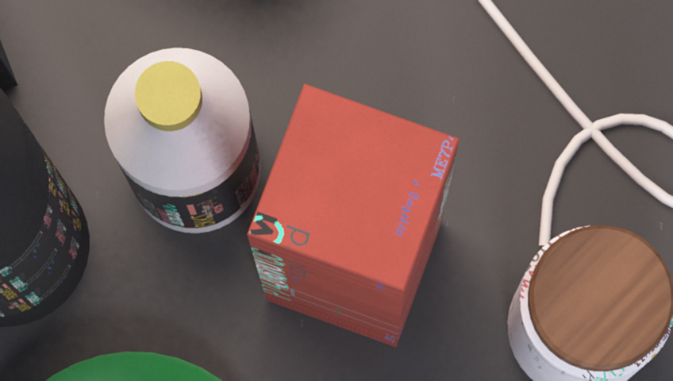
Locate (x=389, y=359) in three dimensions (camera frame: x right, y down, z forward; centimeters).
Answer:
(2.8, 8.8, 115.5)

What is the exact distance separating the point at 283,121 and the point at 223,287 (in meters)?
0.095

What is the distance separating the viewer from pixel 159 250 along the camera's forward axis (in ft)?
3.829

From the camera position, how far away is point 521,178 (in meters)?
1.173

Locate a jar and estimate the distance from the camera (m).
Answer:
(591, 307), 1.041 m

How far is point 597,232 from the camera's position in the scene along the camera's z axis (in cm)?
104.7

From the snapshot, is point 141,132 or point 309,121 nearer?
point 309,121

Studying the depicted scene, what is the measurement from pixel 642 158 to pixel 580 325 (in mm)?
164

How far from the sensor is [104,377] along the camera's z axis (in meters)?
1.138

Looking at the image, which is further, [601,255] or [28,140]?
[601,255]

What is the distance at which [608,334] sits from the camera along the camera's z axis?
1.038 meters

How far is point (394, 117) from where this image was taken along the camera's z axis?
967 millimetres

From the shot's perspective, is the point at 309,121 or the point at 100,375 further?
the point at 100,375

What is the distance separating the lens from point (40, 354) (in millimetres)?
1158

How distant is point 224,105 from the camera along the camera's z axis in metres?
1.040

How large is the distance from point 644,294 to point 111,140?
0.262m

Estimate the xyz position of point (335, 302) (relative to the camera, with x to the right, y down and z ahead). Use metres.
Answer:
(-0.001, 0.054, 1.072)

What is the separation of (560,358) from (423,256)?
81mm
